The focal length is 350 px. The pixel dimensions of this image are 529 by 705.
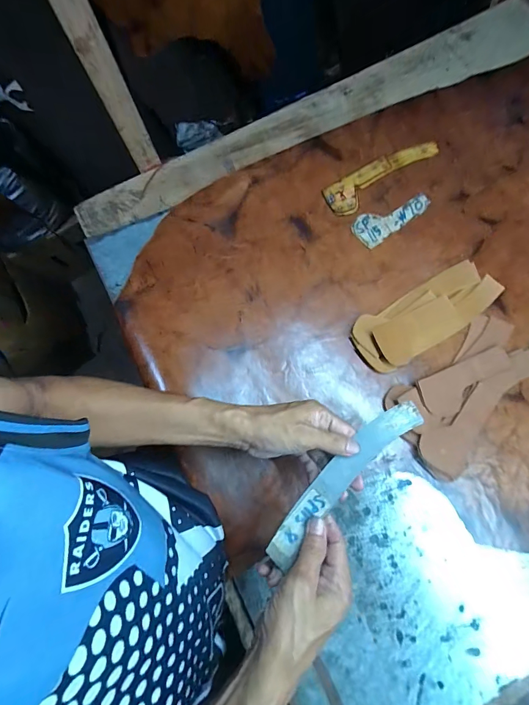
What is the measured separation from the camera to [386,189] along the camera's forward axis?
21.78 inches

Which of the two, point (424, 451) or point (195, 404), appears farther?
point (424, 451)

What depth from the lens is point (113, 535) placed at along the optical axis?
0.768 ft

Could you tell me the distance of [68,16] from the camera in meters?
0.368

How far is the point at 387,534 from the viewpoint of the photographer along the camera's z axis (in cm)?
44.2

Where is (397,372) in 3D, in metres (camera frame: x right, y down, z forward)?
(0.183, 0.027, 0.479)

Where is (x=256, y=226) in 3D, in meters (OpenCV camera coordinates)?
(-0.012, -0.196, 0.540)

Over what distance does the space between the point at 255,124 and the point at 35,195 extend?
904mm

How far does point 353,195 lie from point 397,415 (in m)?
0.366

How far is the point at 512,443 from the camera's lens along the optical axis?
1.518 feet

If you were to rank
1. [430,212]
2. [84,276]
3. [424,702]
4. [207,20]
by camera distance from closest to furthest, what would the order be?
[424,702], [430,212], [207,20], [84,276]

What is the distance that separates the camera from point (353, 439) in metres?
0.366

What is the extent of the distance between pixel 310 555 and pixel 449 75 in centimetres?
76.4

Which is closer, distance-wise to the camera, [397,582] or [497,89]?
[397,582]

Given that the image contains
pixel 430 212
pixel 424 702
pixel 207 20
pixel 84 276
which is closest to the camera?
pixel 424 702

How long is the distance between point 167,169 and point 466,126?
49.3 centimetres

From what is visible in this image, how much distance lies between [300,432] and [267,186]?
40.2 cm

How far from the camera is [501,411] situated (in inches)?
18.52

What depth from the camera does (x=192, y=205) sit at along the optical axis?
55.0 cm

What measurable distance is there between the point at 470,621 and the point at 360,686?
150 mm

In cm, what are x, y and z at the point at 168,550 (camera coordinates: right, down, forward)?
(-8.1, 16.7, 29.3)

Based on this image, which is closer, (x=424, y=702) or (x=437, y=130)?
(x=424, y=702)

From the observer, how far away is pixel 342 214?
547mm
